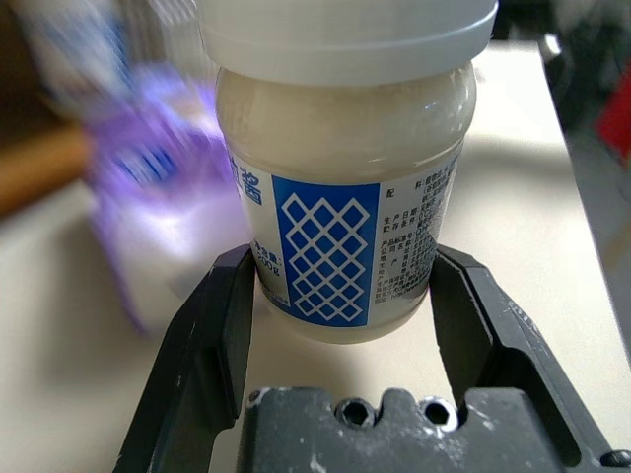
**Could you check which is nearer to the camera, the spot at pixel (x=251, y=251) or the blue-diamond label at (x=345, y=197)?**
the blue-diamond label at (x=345, y=197)

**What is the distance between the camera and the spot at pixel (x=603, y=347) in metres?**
0.15 m

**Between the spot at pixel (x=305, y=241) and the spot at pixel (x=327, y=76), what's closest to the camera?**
the spot at pixel (x=327, y=76)

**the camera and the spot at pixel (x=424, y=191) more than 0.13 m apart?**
no

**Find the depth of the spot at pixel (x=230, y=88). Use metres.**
0.07 m

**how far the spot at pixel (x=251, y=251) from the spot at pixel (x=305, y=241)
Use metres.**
0.03 m

